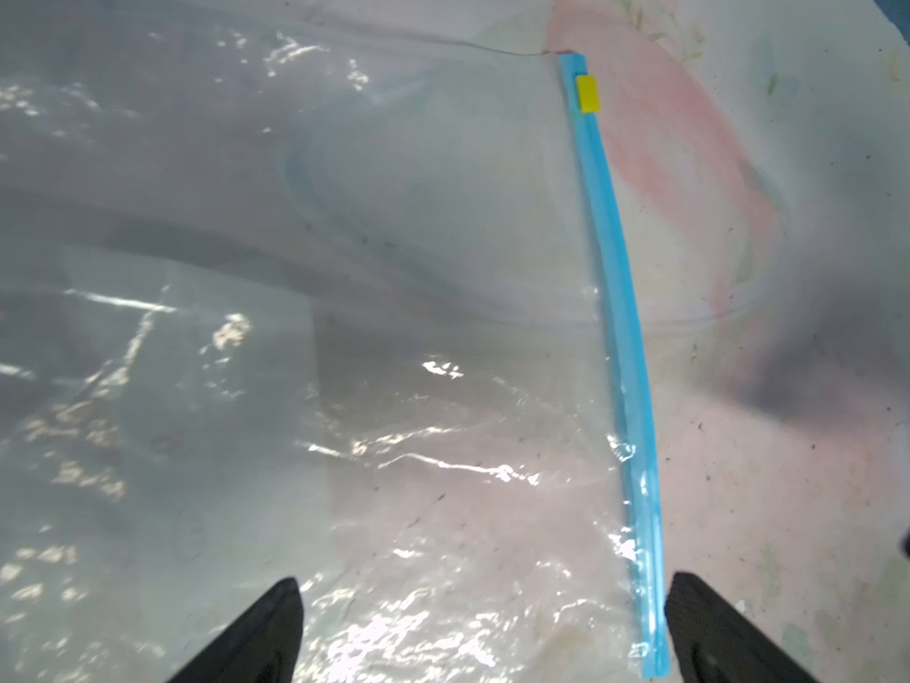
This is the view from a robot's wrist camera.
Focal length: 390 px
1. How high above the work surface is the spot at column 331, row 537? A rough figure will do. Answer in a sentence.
Measured up from the work surface, the spot at column 331, row 537 is at 0 centimeters.
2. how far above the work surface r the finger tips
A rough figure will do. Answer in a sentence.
The tool tip's height over the work surface is 6 centimeters.
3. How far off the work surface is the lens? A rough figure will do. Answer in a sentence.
The lens's height over the work surface is 14 centimeters.
